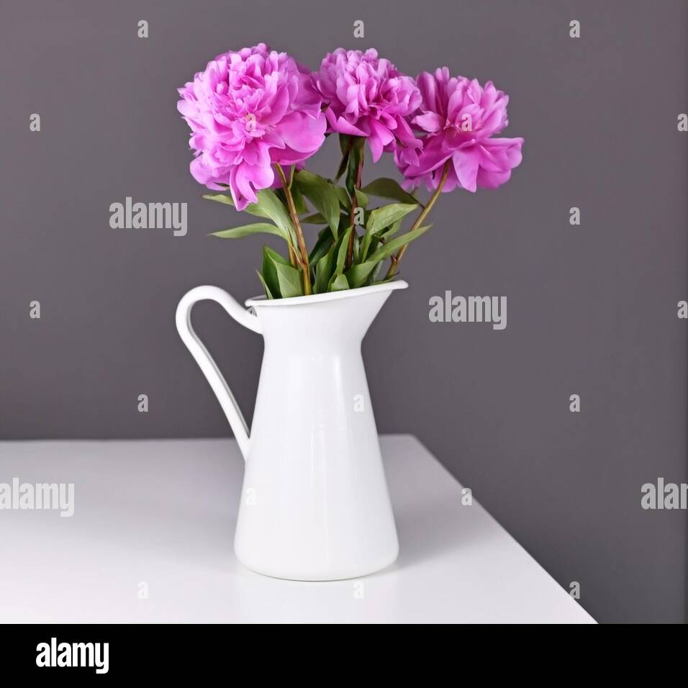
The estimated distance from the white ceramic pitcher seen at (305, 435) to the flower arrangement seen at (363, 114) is 0.32 metres.
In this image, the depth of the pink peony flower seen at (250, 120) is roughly 1.35 metres.
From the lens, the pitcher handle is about 1.58 metres away.
